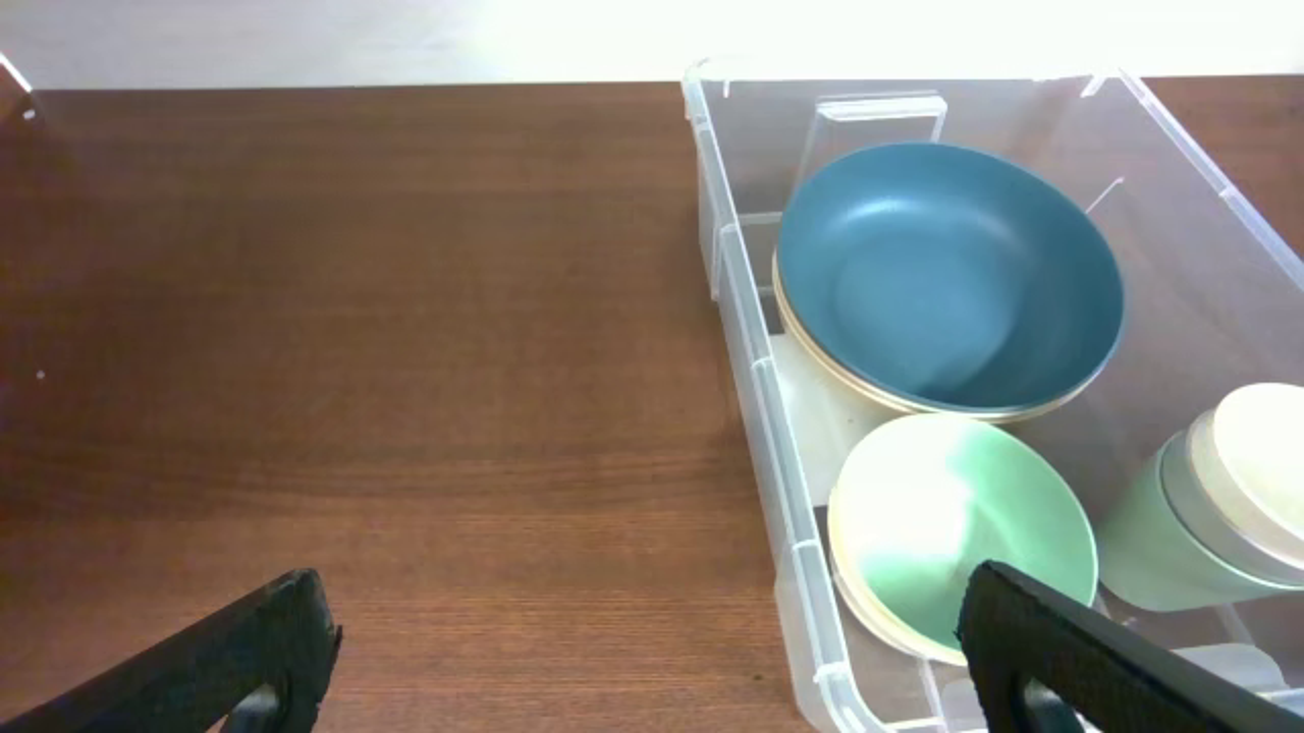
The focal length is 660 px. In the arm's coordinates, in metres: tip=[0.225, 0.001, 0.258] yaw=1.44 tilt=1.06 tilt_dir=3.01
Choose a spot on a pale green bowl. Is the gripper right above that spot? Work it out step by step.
Pale green bowl: pixel (948, 499)
Where the gripper would land: below the image
Error right in the image ≈ 0.172 m
Error up in the image ≈ 0.127 m
Image right, in the arm's axes = (cos(yaw), sin(yaw)) = (cos(1.44), sin(1.44)) = (0.130, 0.991)
Image up, in the arm's axes = (-sin(yaw), cos(yaw)) = (-0.991, 0.130)
Move = error right · image right + error up · image up = 0.172 · (0.130, 0.991) + 0.127 · (-0.991, 0.130) = (-0.103, 0.187) m
Goal = tip + move = (0.225, 0.001) + (-0.103, 0.187) = (0.122, 0.188) m
Distance to move = √((-0.103)² + 0.187²) = 0.213 m
Lined up (within 0.02 m)? 0.213 ≥ 0.02, so no
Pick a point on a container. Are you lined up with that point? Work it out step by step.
Container: pixel (785, 113)
Where the gripper would land: below the image
Error right in the image ≈ 0.089 m
Error up in the image ≈ 0.368 m
Image right, in the arm's axes = (cos(yaw), sin(yaw)) = (cos(1.44), sin(1.44)) = (0.130, 0.991)
Image up, in the arm's axes = (-sin(yaw), cos(yaw)) = (-0.991, 0.130)
Move = error right · image right + error up · image up = 0.089 · (0.130, 0.991) + 0.368 · (-0.991, 0.130) = (-0.353, 0.136) m
Goal = tip + move = (0.225, 0.001) + (-0.353, 0.136) = (-0.128, 0.137) m
Distance to move = √((-0.353)² + 0.136²) = 0.378 m
Lined up (within 0.02 m)? 0.378 ≥ 0.02, so no
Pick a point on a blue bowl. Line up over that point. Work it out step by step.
Blue bowl: pixel (948, 267)
Where the gripper would land: below the image
Error right in the image ≈ 0.203 m
Error up in the image ≈ 0.288 m
Image right, in the arm's axes = (cos(yaw), sin(yaw)) = (cos(1.44), sin(1.44)) = (0.130, 0.991)
Image up, in the arm's axes = (-sin(yaw), cos(yaw)) = (-0.991, 0.130)
Move = error right · image right + error up · image up = 0.203 · (0.130, 0.991) + 0.288 · (-0.991, 0.130) = (-0.259, 0.239) m
Goal = tip + move = (0.225, 0.001) + (-0.259, 0.239) = (-0.034, 0.240) m
Distance to move = √((-0.259)² + 0.239²) = 0.352 m
Lined up to begin with (within 0.02 m)? 0.352 ≥ 0.02, so no
